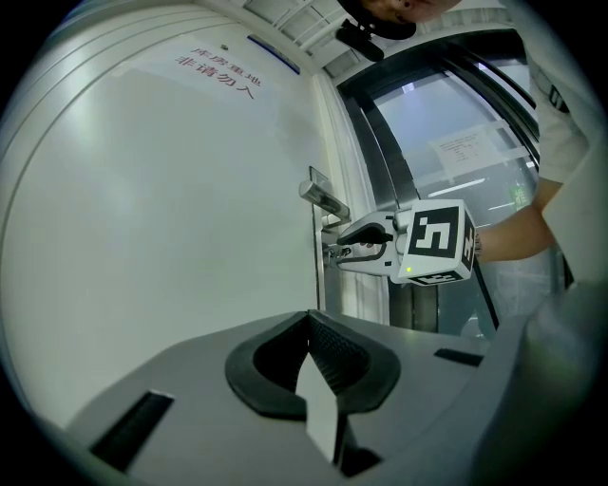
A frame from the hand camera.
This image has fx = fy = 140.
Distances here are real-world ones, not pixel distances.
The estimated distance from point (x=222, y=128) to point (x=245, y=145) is 0.043 meters.
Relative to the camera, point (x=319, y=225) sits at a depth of 0.266 meters.
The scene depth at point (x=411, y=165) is 0.552 meters.
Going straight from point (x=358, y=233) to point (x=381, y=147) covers 0.756 meters.
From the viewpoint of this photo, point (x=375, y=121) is 0.693 meters away.
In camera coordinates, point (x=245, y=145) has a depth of 0.185 meters.
